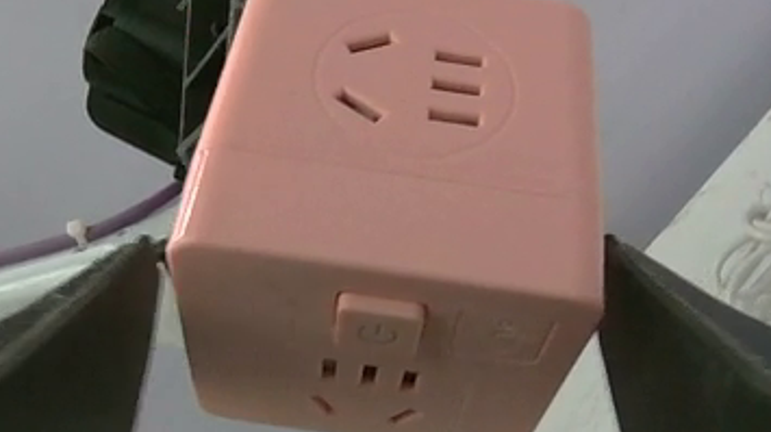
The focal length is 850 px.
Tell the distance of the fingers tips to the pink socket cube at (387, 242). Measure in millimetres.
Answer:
About 35 millimetres.
